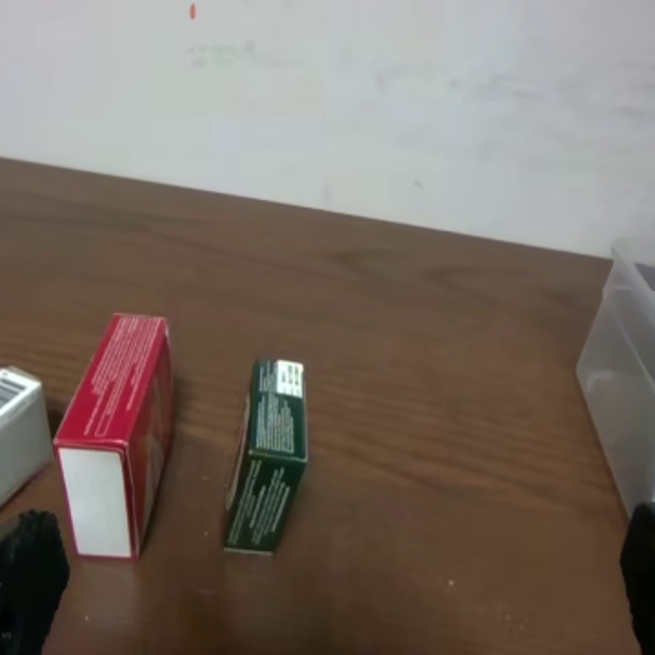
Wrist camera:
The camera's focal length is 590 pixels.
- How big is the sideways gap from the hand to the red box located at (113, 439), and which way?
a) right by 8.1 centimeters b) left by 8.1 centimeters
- b)
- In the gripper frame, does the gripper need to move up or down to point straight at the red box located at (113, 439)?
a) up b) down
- b)
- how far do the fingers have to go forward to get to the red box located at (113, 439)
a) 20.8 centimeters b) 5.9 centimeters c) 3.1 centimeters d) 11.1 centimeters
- d)
